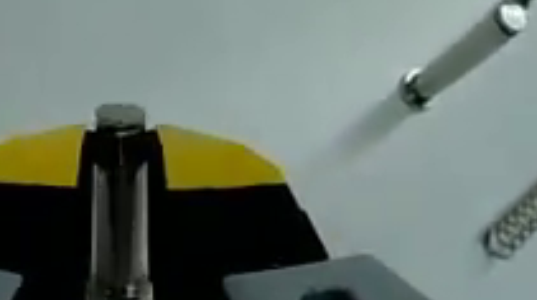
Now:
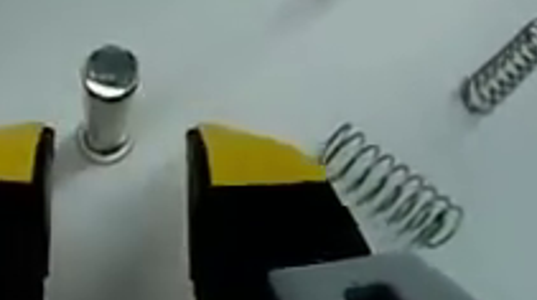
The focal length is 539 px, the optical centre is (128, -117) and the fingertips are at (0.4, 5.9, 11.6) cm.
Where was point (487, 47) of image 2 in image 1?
[510, 192]
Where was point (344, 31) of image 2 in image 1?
[384, 175]
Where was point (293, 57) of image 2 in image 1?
[331, 197]
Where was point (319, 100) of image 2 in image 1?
[351, 241]
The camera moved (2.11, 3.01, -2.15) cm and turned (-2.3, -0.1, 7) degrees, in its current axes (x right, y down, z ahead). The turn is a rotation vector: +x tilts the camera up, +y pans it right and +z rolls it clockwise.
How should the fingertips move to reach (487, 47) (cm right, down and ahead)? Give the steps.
Match in image 1: (510, 192)
Lens distortion: too large to triangulate
Depth ≈ 16.7 cm
Right of the camera ≈ 13.8 cm
Down from the camera ≈ 6.3 cm
From the fingertips = (right, down, depth) - fingertips = (13.8, 6.3, 16.7) - (0.4, 5.9, 11.6) = (13.4, 0.4, 5.1) cm
Between the fingers? no
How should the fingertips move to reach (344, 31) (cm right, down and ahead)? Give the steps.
Match in image 1: (384, 175)
Lens distortion: too large to triangulate
Depth ≈ 17.3 cm
Right of the camera ≈ 7.6 cm
Down from the camera ≈ 5.2 cm
From the fingertips = (right, down, depth) - fingertips = (7.6, 5.2, 17.3) - (0.4, 5.9, 11.6) = (7.2, -0.7, 5.7) cm
Between the fingers? no
